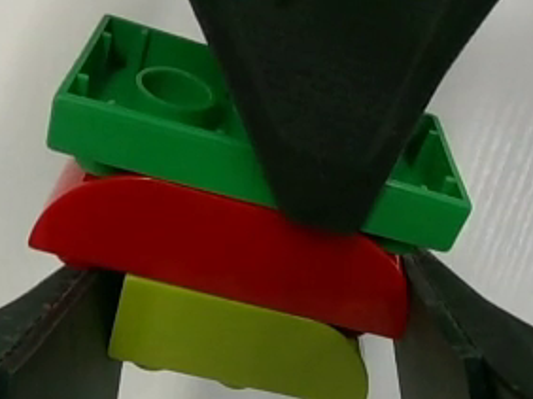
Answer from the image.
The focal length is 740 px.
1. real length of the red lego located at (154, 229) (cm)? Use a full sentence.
End to end, the red lego located at (154, 229) spans about 6.0 centimetres.
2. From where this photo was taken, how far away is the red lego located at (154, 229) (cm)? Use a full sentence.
By my estimate, the red lego located at (154, 229) is 11.8 centimetres from the camera.
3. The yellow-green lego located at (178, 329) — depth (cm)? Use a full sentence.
From where the picture was taken, the yellow-green lego located at (178, 329) is about 12.5 centimetres away.
